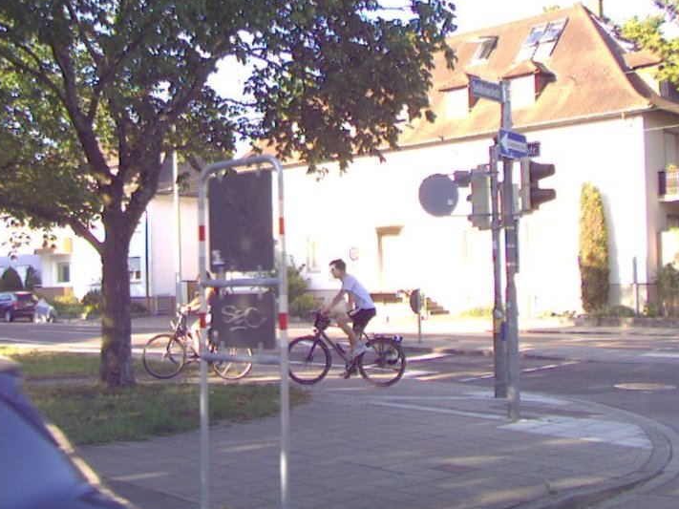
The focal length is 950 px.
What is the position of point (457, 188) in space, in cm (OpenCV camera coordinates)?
(155, -86, 1336)

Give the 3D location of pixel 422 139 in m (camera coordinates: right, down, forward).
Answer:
(3.45, -4.79, 42.45)

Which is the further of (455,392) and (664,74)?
(664,74)

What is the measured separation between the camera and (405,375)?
16.1 meters

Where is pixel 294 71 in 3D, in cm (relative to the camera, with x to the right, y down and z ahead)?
(-69, -261, 1410)

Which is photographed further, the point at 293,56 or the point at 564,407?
the point at 293,56

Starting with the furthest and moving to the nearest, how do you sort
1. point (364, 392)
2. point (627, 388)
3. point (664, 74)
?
point (664, 74), point (627, 388), point (364, 392)

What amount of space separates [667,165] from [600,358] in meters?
20.0

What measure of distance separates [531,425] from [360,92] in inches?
203

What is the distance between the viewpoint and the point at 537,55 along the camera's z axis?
4122cm

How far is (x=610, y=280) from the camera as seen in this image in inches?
1434

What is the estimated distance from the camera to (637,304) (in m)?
36.2

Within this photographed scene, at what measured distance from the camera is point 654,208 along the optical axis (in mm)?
36476

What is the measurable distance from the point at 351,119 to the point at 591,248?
24189 millimetres

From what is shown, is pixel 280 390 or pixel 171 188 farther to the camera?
pixel 171 188

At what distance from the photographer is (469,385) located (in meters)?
14.6

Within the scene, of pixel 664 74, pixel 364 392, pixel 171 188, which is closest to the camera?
pixel 364 392

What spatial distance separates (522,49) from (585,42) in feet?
11.9

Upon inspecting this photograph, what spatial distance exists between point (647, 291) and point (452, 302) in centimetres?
803

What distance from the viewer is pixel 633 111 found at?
3668 cm

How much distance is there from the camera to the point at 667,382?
49.5ft

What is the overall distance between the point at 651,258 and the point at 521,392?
24.3 m

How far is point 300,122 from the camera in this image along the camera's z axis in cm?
1417
